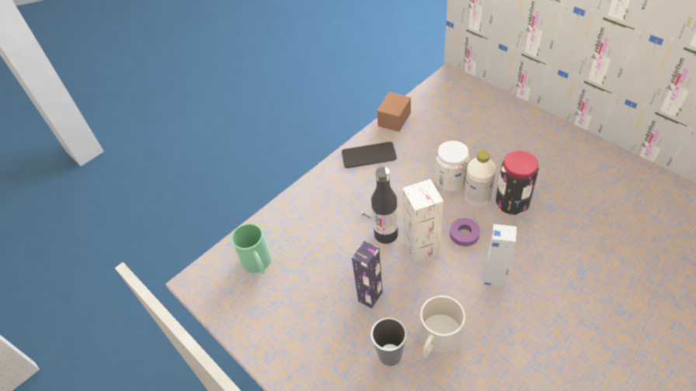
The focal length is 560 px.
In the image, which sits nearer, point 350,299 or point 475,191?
point 350,299

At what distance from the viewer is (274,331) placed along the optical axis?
4.117ft

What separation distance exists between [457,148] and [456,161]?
45 mm

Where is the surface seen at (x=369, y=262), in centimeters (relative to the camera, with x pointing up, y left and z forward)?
(-13.5, -4.3, 113.5)

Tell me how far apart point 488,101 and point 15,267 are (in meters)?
1.915

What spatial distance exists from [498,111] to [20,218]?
201.6 centimetres

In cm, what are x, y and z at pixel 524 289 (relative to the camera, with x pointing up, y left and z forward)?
(-21.2, -39.7, 126.7)

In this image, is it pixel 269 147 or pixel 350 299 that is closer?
pixel 350 299

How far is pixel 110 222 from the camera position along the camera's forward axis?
92.37 inches

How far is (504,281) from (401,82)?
65.81 inches

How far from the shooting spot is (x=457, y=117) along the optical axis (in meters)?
1.637

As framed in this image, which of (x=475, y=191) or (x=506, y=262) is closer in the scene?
(x=506, y=262)

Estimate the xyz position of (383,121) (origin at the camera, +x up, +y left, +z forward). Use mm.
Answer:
(213, -101, 1616)

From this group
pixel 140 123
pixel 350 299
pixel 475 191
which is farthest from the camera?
pixel 140 123

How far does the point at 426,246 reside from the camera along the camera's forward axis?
130.3cm

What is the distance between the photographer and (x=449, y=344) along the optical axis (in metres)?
1.163

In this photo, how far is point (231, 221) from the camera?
2.293m

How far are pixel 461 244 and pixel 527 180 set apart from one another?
21.6cm

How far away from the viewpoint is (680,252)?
4.239ft

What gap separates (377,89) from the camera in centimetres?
273.3

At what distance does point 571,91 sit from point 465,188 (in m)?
0.414

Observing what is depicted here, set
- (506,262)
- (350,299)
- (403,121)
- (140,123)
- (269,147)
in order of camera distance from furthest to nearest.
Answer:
(140,123) > (269,147) > (403,121) > (350,299) > (506,262)

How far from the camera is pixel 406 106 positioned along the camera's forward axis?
5.278ft
